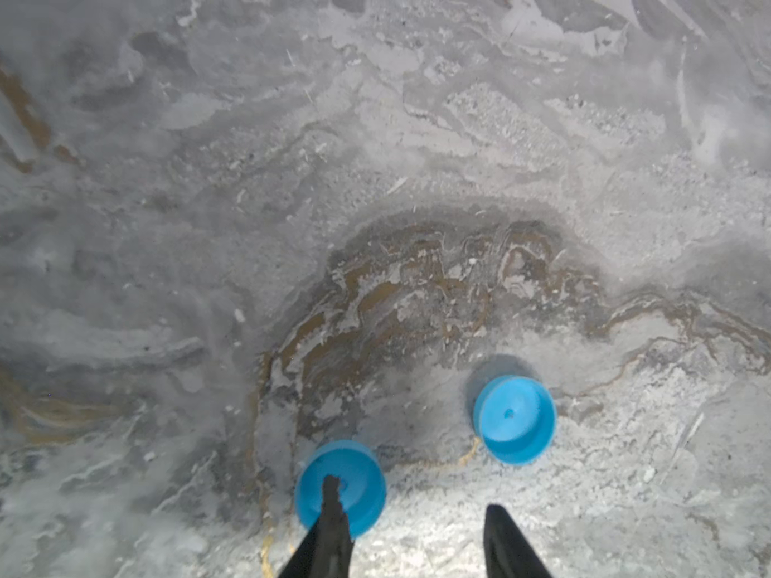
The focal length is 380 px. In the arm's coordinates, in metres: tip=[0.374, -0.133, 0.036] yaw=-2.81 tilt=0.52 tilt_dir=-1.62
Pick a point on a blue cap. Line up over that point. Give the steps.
Blue cap: at (514, 414)
Where the gripper would land: (399, 484)
Error right in the image ~ 0.038 m
Error up in the image ~ 0.020 m
Image right, in the arm's axes = (cos(yaw), sin(yaw)) = (cos(-2.81), sin(-2.81)) = (-0.946, -0.326)
Image up, in the arm's axes = (-sin(yaw), cos(yaw)) = (0.326, -0.946)
Move = error right * image right + error up * image up = 0.038 * (-0.946, -0.326) + 0.020 * (0.326, -0.946) = (-0.029, -0.031) m
New position = tip + move = (0.374, -0.133) + (-0.029, -0.031) = (0.345, -0.164) m
Distance to move = sqrt((-0.029)**2 + (-0.031)**2) = 0.042 m
Already lined up (within 0.02 m)? 0.042 >= 0.02, so no
